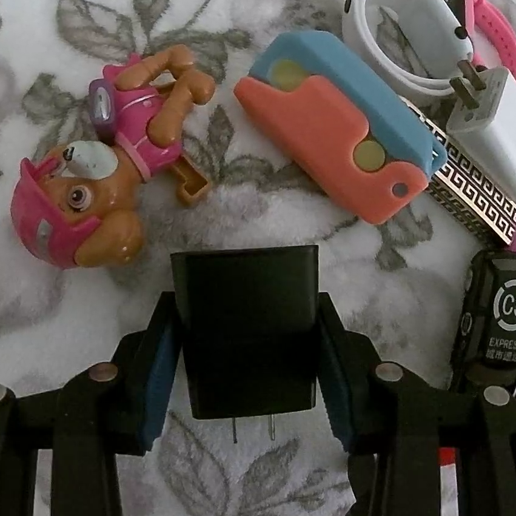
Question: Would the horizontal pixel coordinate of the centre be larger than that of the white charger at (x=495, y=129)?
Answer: no

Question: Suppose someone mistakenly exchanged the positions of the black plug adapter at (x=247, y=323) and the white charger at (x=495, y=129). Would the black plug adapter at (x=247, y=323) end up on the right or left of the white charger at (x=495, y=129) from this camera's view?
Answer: right

